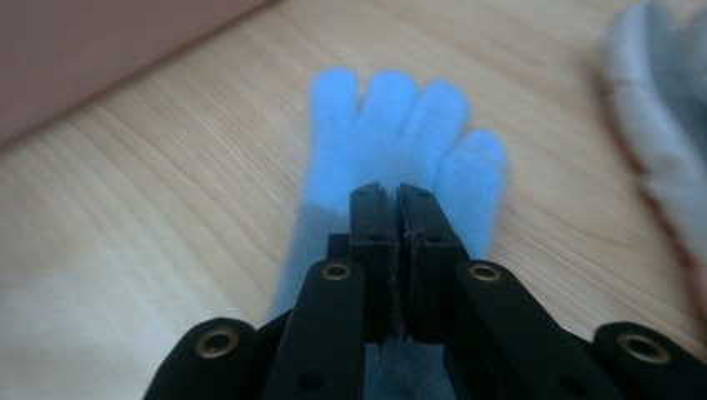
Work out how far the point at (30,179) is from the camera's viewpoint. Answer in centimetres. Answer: 14.7 centimetres.
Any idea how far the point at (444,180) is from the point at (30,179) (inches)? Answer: approx 6.4 inches
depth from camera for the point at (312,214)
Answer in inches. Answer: About 4.3 inches from the camera.
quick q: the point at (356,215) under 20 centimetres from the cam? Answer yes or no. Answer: Yes.
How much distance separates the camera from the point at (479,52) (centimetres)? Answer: Roughly 18.1 centimetres.
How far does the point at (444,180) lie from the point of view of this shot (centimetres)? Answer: Approximately 10.5 centimetres.
